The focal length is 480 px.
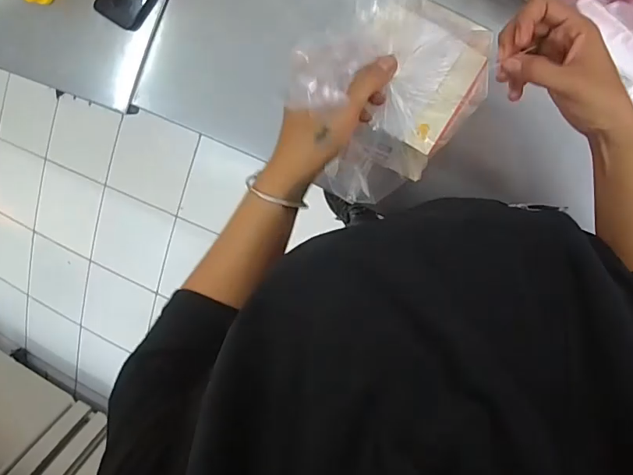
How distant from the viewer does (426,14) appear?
1.311ft

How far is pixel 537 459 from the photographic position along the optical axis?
16.4cm

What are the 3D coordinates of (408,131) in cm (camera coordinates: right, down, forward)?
(8.2, -9.6, 41.8)

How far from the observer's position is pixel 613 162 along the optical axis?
1.100 feet

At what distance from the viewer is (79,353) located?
181.0 centimetres

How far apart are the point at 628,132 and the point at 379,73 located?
0.678ft

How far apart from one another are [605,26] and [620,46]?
2.8 centimetres

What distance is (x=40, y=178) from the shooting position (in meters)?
1.67

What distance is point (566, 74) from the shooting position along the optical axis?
0.992ft

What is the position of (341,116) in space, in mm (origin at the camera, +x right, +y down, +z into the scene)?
(19, -93, 362)

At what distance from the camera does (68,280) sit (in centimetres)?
176.4

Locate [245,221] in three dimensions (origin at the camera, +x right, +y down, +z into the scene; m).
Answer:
(-0.057, -0.013, 0.382)

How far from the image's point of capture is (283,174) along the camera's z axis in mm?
373

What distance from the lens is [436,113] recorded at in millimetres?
410

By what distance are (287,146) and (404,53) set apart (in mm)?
129

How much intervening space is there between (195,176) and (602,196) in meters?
1.35
